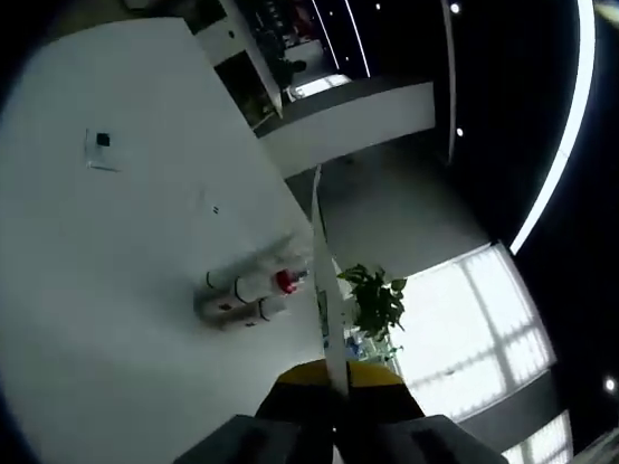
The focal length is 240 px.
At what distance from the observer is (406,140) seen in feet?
11.292

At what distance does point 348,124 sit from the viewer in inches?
97.21

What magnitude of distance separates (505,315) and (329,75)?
6189 millimetres

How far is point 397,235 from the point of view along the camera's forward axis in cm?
268.1

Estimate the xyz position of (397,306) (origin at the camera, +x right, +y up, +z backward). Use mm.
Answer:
(409, -351, -1017)

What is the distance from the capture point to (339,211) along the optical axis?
3114mm

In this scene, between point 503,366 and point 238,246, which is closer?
point 238,246

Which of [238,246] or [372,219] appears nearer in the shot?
[238,246]

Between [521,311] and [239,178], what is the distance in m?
2.872

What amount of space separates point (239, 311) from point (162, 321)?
112mm

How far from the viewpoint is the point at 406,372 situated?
6.224 ft

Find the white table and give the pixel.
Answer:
(104, 258)

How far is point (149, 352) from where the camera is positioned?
18.4 cm

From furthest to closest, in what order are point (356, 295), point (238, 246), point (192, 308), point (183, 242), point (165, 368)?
1. point (356, 295)
2. point (238, 246)
3. point (183, 242)
4. point (192, 308)
5. point (165, 368)

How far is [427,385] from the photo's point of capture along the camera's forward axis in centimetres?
174.7

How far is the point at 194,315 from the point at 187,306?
17 mm

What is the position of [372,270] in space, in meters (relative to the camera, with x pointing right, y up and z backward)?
(0.709, -0.427, -2.576)

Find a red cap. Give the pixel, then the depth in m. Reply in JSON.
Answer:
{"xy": [288, 283], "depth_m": 0.317}

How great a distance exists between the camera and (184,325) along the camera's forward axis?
0.255m
